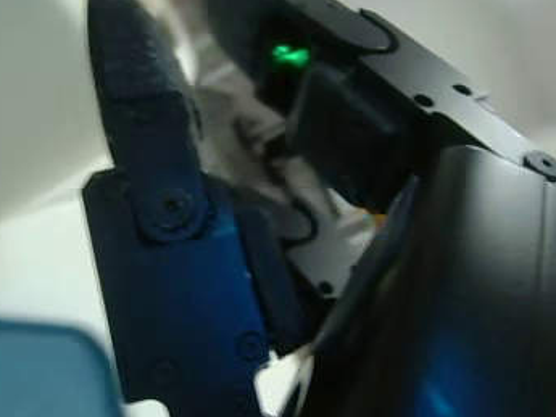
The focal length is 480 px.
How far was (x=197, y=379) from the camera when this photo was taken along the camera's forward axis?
0.231ft

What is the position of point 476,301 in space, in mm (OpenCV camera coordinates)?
(24, 11, 56)

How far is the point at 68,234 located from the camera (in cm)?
35.8

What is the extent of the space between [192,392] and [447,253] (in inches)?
1.63

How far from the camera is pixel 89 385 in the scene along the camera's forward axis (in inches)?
11.97

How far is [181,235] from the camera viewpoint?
75 mm

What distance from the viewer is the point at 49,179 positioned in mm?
223

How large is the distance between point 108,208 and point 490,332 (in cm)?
5.8

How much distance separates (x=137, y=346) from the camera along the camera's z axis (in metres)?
0.072

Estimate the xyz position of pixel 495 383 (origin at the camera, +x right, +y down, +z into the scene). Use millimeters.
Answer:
(25, 20, 52)

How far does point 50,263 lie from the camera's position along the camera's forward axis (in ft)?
1.076

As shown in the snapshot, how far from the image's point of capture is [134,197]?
0.077m

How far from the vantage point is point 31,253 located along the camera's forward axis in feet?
1.036

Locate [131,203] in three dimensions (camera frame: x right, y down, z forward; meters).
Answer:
(-0.023, -0.001, 0.077)

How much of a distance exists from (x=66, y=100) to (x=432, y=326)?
18.1 centimetres
